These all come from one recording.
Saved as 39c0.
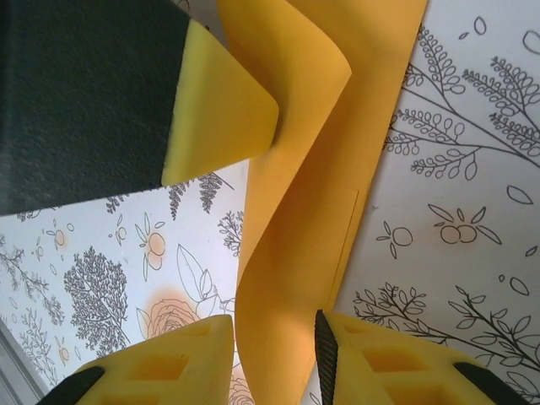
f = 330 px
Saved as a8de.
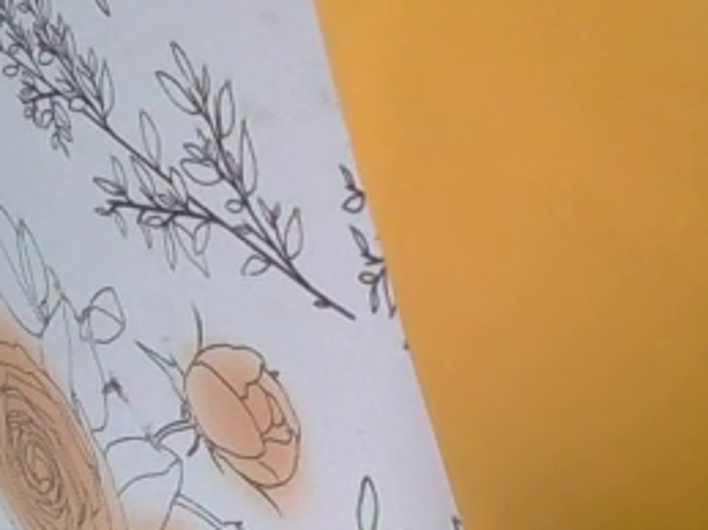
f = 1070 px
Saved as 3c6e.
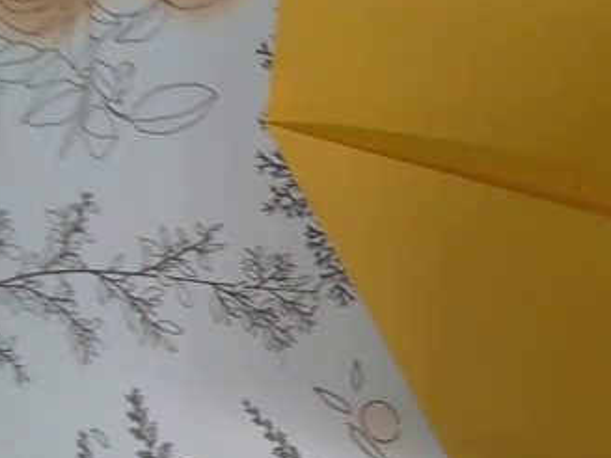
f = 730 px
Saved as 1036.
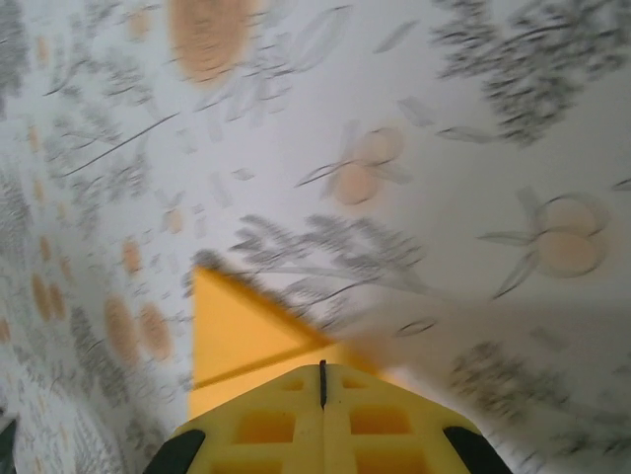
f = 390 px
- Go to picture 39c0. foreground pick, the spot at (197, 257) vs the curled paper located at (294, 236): the curled paper located at (294, 236)
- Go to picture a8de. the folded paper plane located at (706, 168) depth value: 0.058 meters
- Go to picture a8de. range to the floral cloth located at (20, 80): 0.126 meters
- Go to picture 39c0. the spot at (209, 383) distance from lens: 0.061 meters
